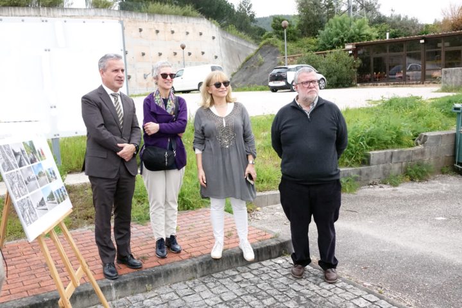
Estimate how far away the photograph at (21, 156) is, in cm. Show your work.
Opposite edges: (16, 142), (24, 166)
True size ~ 13.4 cm
Apparent size = sqrt((24 - 16)**2 + (166 - 142)**2) = 25 px
Focal length ~ 460 px
Distance = focal length * true size / apparent size = 460 * 13.4 / 25 = 246.6 cm
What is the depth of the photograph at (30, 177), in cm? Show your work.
Opposite edges: (25, 167), (34, 190)
True size ~ 13.3 cm
Apparent size = sqrt((34 - 25)**2 + (190 - 167)**2) = 25 px
Distance = focal length * true size / apparent size = 460 * 13.3 / 25 = 244.7 cm
